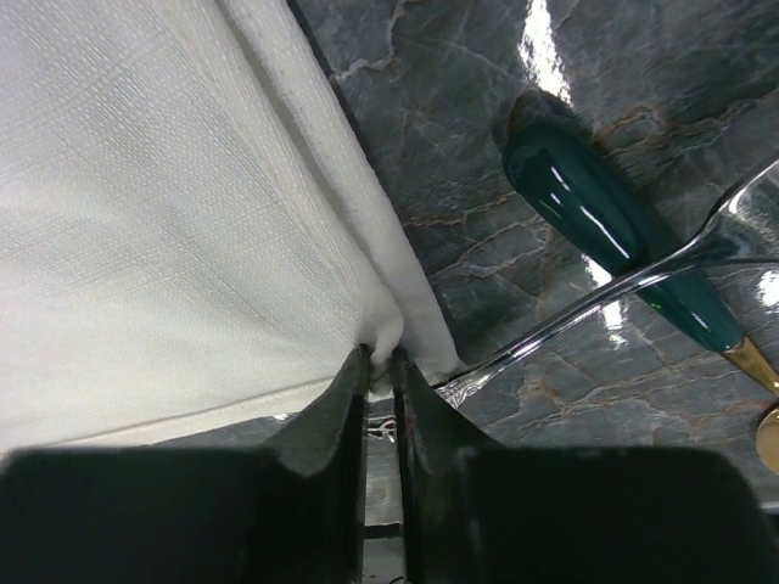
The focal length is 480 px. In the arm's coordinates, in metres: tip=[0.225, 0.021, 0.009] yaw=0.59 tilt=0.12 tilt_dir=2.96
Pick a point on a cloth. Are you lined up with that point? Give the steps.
Cloth: at (203, 246)
Going straight down, the gripper lands at: (381, 359)
Error right in the image: about -0.045 m
Error up in the image: about 0.044 m
Image right, in the arm's axes = (cos(yaw), sin(yaw)) = (cos(0.59), sin(0.59)) = (0.831, 0.556)
Image up, in the arm's axes = (-sin(yaw), cos(yaw)) = (-0.556, 0.831)
Move = error right * image right + error up * image up = -0.045 * (0.831, 0.556) + 0.044 * (-0.556, 0.831) = (-0.062, 0.012) m
Target = tip + move = (0.225, 0.021) + (-0.062, 0.012) = (0.163, 0.033) m
Length of the move = sqrt((-0.062)^2 + 0.012^2) = 0.063 m
Lined up (within 0.02 m)? 0.063 >= 0.02, so no
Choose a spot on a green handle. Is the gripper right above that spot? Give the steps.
Green handle: at (553, 169)
Going straight down, the gripper lands at: (381, 359)
Error right in the image: about 0.034 m
Error up in the image: about 0.074 m
Image right, in the arm's axes = (cos(yaw), sin(yaw)) = (cos(0.59), sin(0.59)) = (0.831, 0.556)
Image up, in the arm's axes = (-sin(yaw), cos(yaw)) = (-0.556, 0.831)
Move = error right * image right + error up * image up = 0.034 * (0.831, 0.556) + 0.074 * (-0.556, 0.831) = (-0.013, 0.080) m
Target = tip + move = (0.225, 0.021) + (-0.013, 0.080) = (0.212, 0.101) m
Length of the move = sqrt((-0.013)^2 + 0.080^2) = 0.081 m
Lined up (within 0.02 m)? 0.081 >= 0.02, so no
